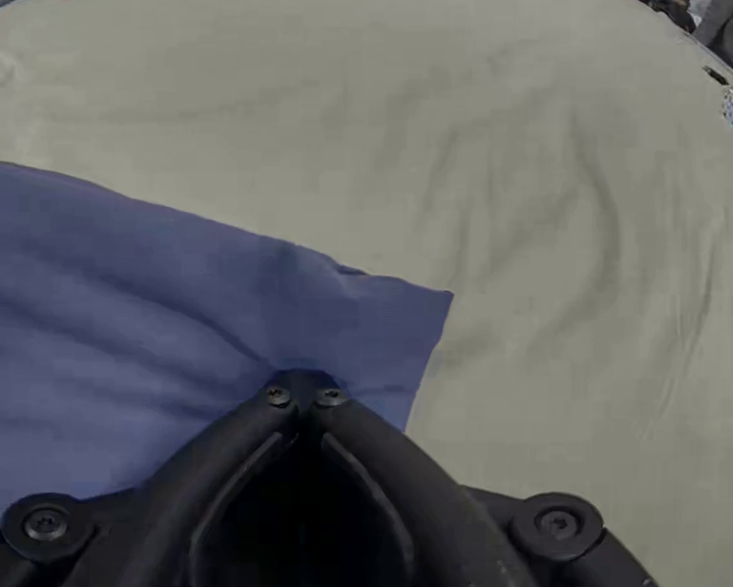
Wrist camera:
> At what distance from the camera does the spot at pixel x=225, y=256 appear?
Roughly 0.125 meters
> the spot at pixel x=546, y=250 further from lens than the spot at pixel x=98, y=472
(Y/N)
Y
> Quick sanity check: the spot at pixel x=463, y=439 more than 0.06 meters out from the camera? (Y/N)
Y
